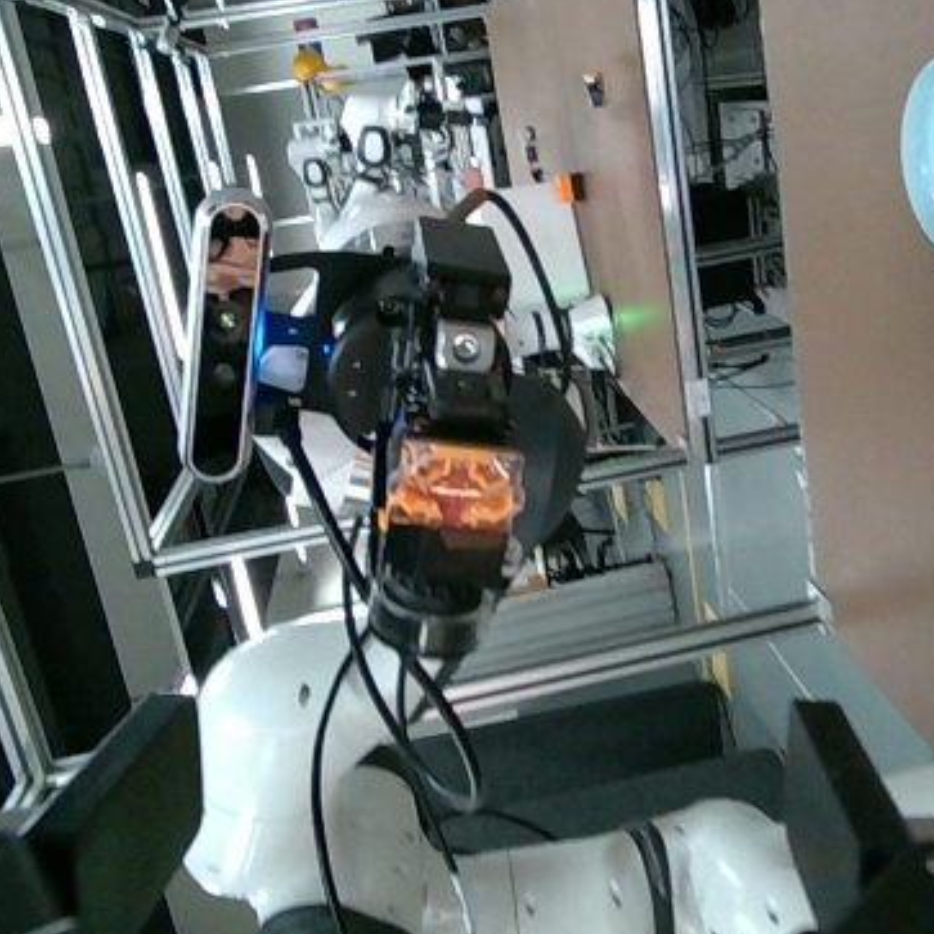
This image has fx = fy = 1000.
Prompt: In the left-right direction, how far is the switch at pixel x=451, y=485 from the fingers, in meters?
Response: It comes to 0.020 m left.

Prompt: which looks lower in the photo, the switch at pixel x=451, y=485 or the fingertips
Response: In the photo, the fingertips appear lower than the switch at pixel x=451, y=485.

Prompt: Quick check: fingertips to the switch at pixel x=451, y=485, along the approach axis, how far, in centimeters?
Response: Close to 11.8 cm.

